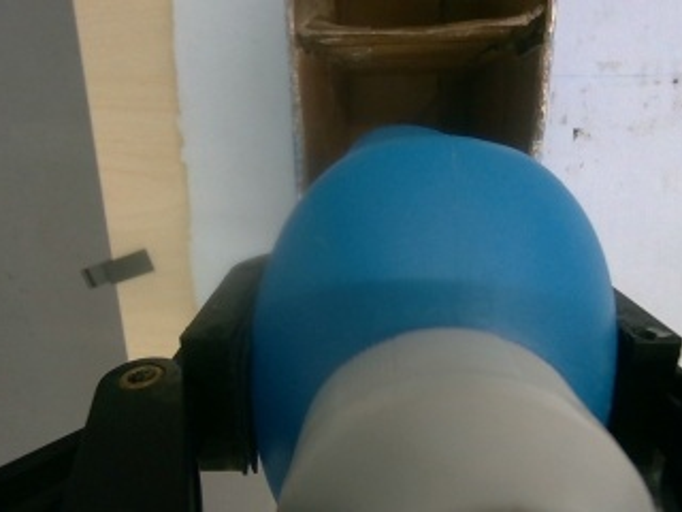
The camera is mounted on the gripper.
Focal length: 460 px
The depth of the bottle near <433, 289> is 68 millimetres.
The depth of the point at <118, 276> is 411 millimetres.
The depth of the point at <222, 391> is 75 millimetres.
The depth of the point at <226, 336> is 74 millimetres.
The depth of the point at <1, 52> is 935 millimetres.
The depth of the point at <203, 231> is 384 millimetres.
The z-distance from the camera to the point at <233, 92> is 352 millimetres.
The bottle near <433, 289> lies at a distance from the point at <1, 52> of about 1182 millimetres.
